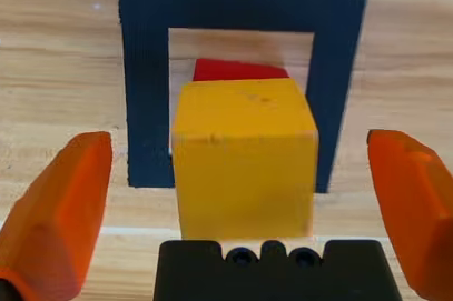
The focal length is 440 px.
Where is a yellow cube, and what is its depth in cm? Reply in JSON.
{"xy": [244, 134], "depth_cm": 11.3}
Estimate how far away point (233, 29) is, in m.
0.187
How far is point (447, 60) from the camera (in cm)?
19.3
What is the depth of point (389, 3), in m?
0.182
